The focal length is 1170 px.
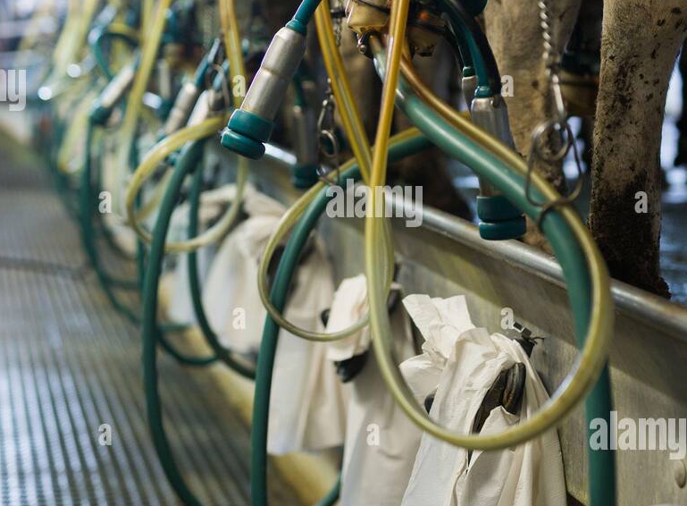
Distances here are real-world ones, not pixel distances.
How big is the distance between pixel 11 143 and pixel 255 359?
9161 millimetres

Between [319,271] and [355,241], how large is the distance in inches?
6.9

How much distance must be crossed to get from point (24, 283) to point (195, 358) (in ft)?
6.96

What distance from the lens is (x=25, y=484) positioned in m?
3.37

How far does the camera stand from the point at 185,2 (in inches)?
156

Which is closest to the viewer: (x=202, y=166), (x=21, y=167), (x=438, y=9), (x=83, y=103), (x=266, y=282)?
(x=438, y=9)

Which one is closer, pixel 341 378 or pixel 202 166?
pixel 341 378

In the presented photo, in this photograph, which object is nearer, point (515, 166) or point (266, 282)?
point (515, 166)

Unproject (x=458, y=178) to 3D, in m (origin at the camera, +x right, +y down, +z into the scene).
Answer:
(0.48, -0.31, 4.89)

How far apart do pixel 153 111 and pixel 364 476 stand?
3252 millimetres

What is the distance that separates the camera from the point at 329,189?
2.23 m

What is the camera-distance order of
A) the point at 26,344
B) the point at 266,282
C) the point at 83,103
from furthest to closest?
the point at 83,103, the point at 26,344, the point at 266,282

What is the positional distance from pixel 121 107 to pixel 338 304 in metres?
3.11

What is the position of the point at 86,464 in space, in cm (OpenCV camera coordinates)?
(-76, 63, 352)

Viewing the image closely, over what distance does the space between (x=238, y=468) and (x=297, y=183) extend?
1069mm

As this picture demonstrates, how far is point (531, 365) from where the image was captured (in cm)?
199

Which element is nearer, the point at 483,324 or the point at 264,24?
the point at 483,324

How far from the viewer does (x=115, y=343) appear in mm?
4920

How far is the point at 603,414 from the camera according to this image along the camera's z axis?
142cm

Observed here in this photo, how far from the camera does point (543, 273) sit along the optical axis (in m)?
1.82

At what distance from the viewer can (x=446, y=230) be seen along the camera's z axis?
2.25 metres

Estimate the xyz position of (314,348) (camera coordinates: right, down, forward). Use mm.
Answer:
(-71, 231, 2854)

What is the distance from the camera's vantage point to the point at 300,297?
311cm
